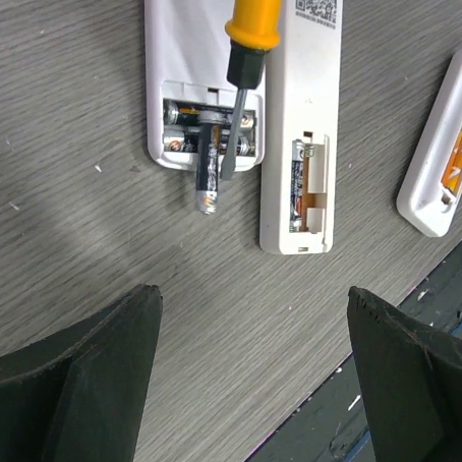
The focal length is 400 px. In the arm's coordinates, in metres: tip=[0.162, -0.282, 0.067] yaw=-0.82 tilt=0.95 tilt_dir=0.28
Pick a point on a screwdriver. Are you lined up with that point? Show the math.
Screwdriver: at (251, 30)
Going straight down, the gripper lands at: (195, 277)
Gap right in the picture ≈ -0.007 m, after correcting for the viewing angle (in raw pixels, the point is right of the landing spot)
Gap up in the picture ≈ 0.090 m
Picture right, in the arm's axes = (cos(yaw), sin(yaw)) = (cos(-0.82), sin(-0.82)) = (0.682, -0.731)
Picture up, in the arm's axes = (-sin(yaw), cos(yaw)) = (0.731, 0.682)
Move = gap right × picture right + gap up × picture up = -0.007 × (0.682, -0.731) + 0.090 × (0.731, 0.682) = (0.061, 0.066) m
Target = tip + move = (0.162, -0.282) + (0.061, 0.066) = (0.223, -0.216) m
Distance to move = √(0.061² + 0.066²) = 0.090 m
Lined up (within 0.02 m)? 0.090 ≥ 0.02, so no
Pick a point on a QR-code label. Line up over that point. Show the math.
QR-code label: at (324, 14)
Going straight down, the gripper lands at: (195, 277)
Gap right in the picture ≈ 0.058 m
Gap up in the picture ≈ 0.129 m
Picture right, in the arm's axes = (cos(yaw), sin(yaw)) = (cos(-0.82), sin(-0.82)) = (0.682, -0.731)
Picture up, in the arm's axes = (-sin(yaw), cos(yaw)) = (0.731, 0.682)
Move = gap right × picture right + gap up × picture up = 0.058 × (0.682, -0.731) + 0.129 × (0.731, 0.682) = (0.134, 0.046) m
Target = tip + move = (0.162, -0.282) + (0.134, 0.046) = (0.296, -0.236) m
Distance to move = √(0.134² + 0.046²) = 0.142 m
Lined up to begin with (within 0.02 m)? 0.142 ≥ 0.02, so no
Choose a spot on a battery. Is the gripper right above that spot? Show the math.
Battery: at (298, 147)
Going straight down, the gripper lands at: (195, 277)
Gap right in the picture ≈ 0.046 m
Gap up in the picture ≈ 0.064 m
Picture right, in the arm's axes = (cos(yaw), sin(yaw)) = (cos(-0.82), sin(-0.82)) = (0.682, -0.731)
Picture up, in the arm's axes = (-sin(yaw), cos(yaw)) = (0.731, 0.682)
Move = gap right × picture right + gap up × picture up = 0.046 × (0.682, -0.731) + 0.064 × (0.731, 0.682) = (0.078, 0.010) m
Target = tip + move = (0.162, -0.282) + (0.078, 0.010) = (0.240, -0.272) m
Distance to move = √(0.078² + 0.010²) = 0.079 m
Lined up (within 0.02 m)? 0.079 ≥ 0.02, so no
